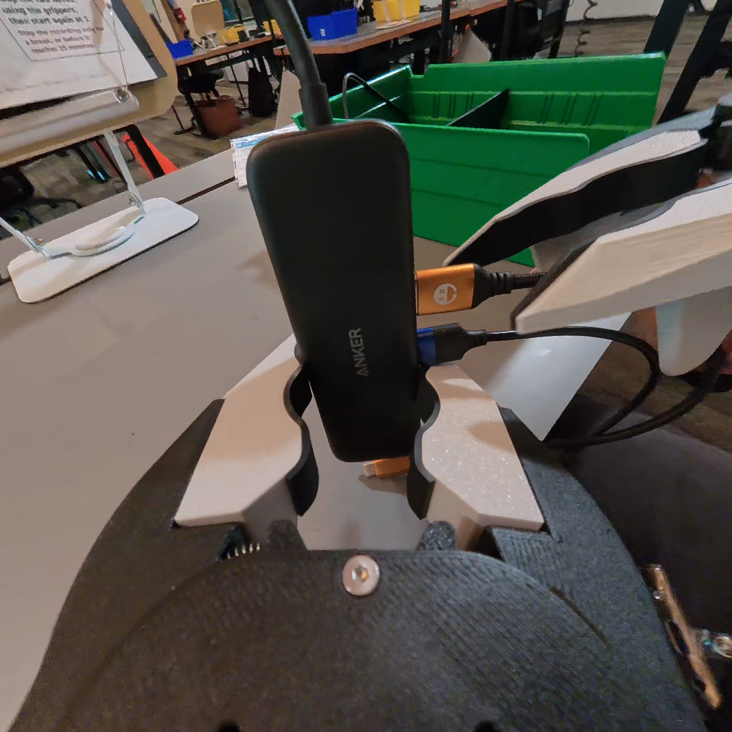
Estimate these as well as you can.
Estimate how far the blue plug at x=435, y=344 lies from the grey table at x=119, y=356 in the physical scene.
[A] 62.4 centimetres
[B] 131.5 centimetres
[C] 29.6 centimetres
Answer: [C]
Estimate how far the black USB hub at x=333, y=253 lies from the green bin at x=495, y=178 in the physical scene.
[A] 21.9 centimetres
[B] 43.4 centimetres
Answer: [A]
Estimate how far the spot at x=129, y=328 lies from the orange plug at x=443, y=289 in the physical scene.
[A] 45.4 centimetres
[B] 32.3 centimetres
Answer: [B]
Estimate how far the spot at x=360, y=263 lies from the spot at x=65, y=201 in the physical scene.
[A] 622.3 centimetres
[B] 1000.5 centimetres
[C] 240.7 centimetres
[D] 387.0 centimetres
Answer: [D]
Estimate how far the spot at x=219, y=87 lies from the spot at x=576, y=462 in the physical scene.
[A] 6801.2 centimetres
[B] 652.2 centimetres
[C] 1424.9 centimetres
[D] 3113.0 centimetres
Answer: [B]
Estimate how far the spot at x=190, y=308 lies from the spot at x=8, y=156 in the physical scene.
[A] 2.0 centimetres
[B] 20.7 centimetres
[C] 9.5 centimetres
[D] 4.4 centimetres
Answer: [B]
